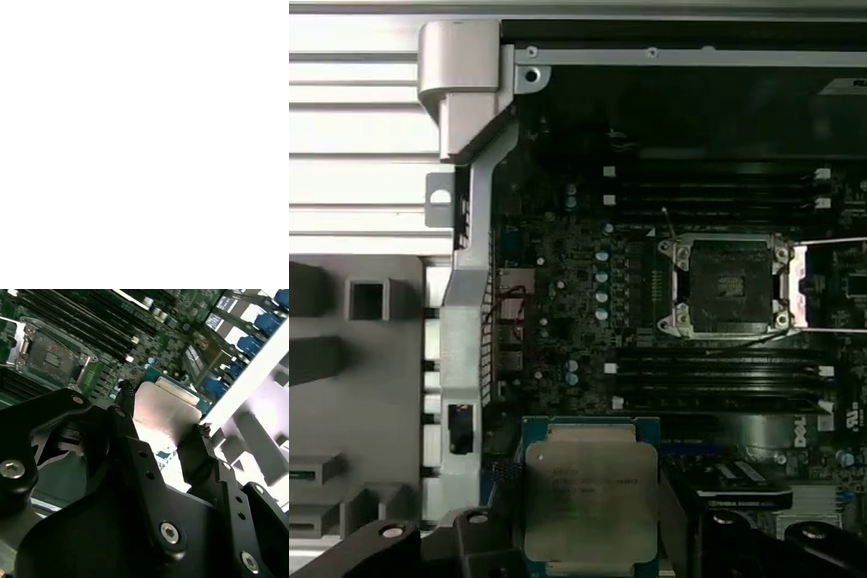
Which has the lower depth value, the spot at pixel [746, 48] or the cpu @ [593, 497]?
The cpu @ [593, 497]
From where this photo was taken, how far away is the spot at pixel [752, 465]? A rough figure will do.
About 12 inches
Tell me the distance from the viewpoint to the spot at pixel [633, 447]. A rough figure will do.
About 6 inches
